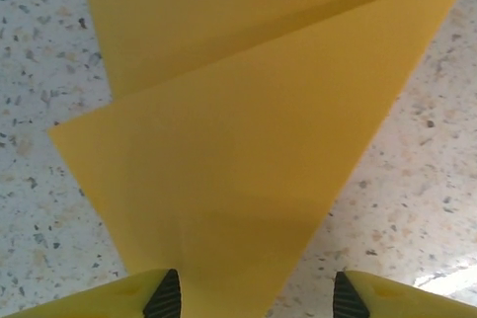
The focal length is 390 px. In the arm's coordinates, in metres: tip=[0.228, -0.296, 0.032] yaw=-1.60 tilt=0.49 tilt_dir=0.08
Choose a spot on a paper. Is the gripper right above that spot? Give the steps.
Paper: pixel (265, 36)
Where the gripper would land: (260, 264)
Offset right in the picture ≈ 0.001 m
Offset up in the picture ≈ 0.068 m
Picture right, in the arm's axes = (cos(yaw), sin(yaw)) = (cos(-1.60), sin(-1.60)) = (-0.029, -1.000)
Picture up, in the arm's axes = (-sin(yaw), cos(yaw)) = (1.000, -0.029)
Move = offset right × picture right + offset up × picture up = 0.001 × (-0.029, -1.000) + 0.068 × (1.000, -0.029) = (0.068, -0.003) m
Goal = tip + move = (0.228, -0.296) + (0.068, -0.003) = (0.296, -0.299) m
Length of the move = √(0.068² + (-0.003)²) = 0.068 m
Lined up (within 0.02 m)? 0.068 ≥ 0.02, so no
